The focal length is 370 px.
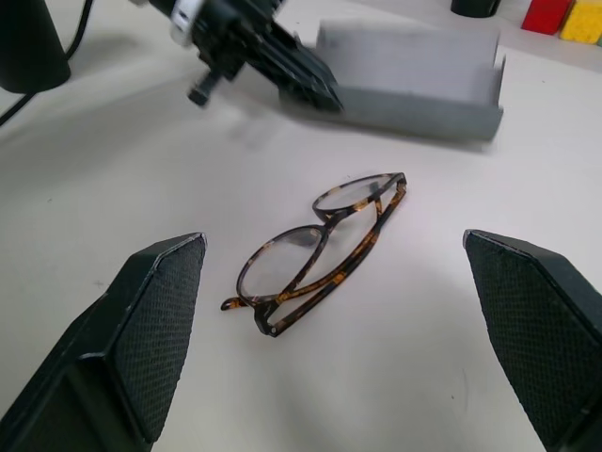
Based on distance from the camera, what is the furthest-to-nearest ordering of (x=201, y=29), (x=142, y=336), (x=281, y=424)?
(x=201, y=29) → (x=281, y=424) → (x=142, y=336)

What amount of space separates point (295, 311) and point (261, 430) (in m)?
0.055

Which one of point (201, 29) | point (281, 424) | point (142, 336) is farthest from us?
point (201, 29)

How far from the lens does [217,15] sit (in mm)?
231

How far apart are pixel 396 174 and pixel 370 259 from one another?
0.073 metres

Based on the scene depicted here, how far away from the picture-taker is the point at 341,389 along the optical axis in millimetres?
162

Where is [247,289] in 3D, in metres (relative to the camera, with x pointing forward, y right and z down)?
(0.201, -0.026, 0.035)

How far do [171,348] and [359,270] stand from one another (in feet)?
0.472

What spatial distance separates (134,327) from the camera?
0.062 metres

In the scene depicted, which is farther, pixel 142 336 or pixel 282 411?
pixel 282 411

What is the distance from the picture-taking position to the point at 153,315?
0.069 metres

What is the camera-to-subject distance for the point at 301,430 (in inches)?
5.96

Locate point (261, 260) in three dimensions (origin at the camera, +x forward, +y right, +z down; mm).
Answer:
(215, -20, 20)

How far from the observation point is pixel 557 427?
2.54 inches

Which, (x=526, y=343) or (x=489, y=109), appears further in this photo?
(x=489, y=109)

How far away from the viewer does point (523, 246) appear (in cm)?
8.1

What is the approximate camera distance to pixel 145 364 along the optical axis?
6.5 cm

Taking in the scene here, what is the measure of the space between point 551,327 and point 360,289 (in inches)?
5.20

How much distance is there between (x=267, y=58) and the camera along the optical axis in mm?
262

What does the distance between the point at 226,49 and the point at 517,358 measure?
0.243m

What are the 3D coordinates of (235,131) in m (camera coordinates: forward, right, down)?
(0.303, -0.049, -0.076)

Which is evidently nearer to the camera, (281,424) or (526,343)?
(526,343)

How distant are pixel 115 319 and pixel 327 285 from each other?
0.143 m
